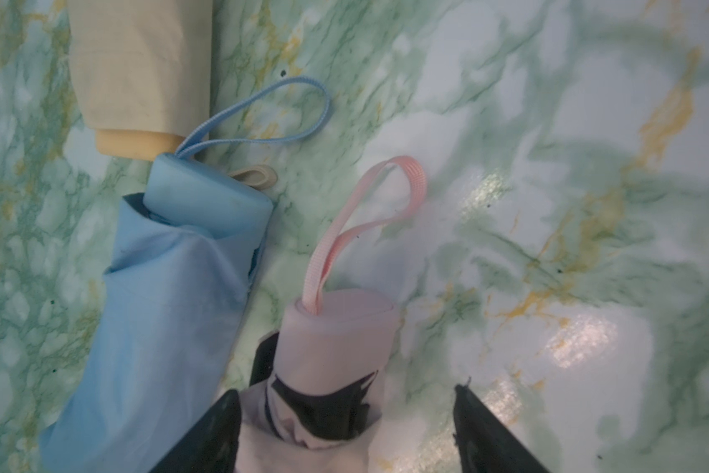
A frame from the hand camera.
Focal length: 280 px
Input: On a mirror-reversed display of this view, which side of the beige sleeve located at column 140, row 64 would the pink umbrella located at column 337, row 342 show up on, right or left?
(a) left
(b) right
Output: a
Input: Of the beige sleeve located at column 140, row 64 or the pink umbrella located at column 337, row 342, which would a left-moving sweep hit last?
(a) the pink umbrella
(b) the beige sleeve
Output: b
Input: In OpenGL-style texture coordinates with v = 0 at the bottom of the image, which has the smaller v, the pink umbrella located at column 337, row 342 or the beige sleeve located at column 140, row 64?
(a) the pink umbrella
(b) the beige sleeve
Output: a
